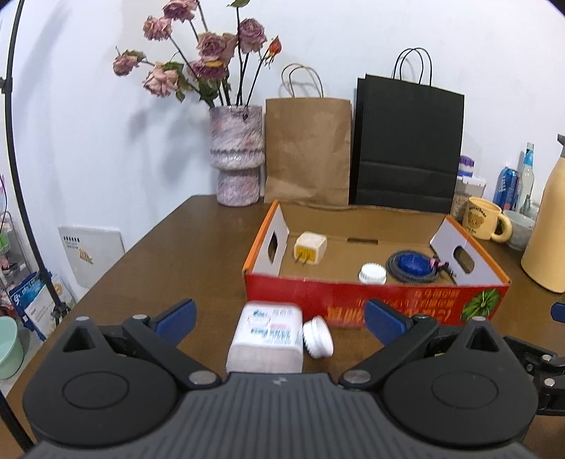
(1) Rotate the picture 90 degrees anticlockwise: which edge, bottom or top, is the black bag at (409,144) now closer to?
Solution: Top
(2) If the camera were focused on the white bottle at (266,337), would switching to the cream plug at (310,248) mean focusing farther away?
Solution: Yes
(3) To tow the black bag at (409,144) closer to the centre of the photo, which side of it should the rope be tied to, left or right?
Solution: Left
